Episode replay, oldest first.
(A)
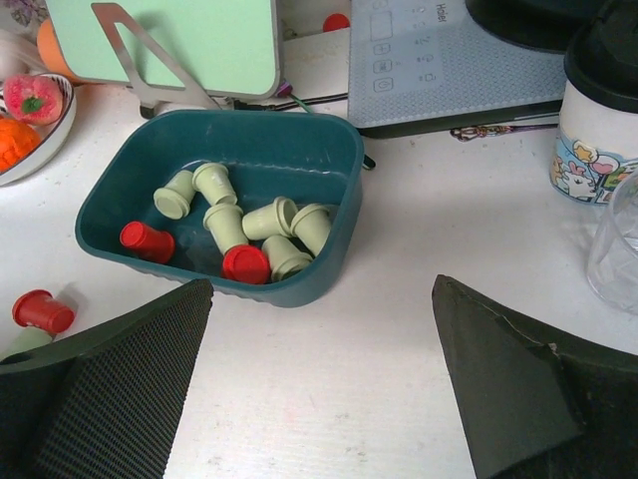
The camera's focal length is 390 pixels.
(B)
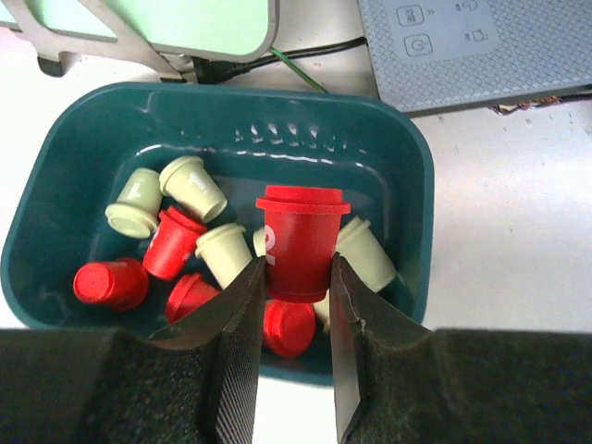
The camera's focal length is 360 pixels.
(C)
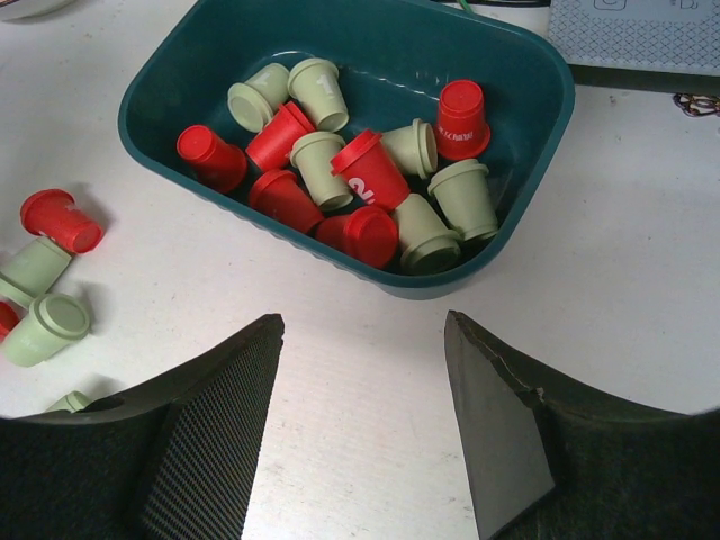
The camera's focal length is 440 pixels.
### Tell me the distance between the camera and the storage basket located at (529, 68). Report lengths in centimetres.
24.6 centimeters.

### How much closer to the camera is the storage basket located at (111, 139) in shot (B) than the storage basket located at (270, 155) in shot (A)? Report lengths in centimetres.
11.9 centimeters.

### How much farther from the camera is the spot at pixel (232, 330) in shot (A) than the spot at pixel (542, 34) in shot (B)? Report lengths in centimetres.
8.6 centimeters.

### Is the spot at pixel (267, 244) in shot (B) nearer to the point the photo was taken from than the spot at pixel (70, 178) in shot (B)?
Yep.

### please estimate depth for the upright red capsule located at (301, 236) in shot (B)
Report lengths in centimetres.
13.1 centimeters.

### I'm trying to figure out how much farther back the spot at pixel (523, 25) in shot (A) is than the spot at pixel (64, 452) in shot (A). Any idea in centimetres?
25.4 centimeters.

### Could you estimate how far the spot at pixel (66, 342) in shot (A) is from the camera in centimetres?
8.8 centimeters.

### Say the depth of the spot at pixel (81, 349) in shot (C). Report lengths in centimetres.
28.9 centimeters.

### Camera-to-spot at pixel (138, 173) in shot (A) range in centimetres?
39.4 centimeters.

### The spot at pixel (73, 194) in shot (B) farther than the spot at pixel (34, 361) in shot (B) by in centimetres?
22.2 centimeters.

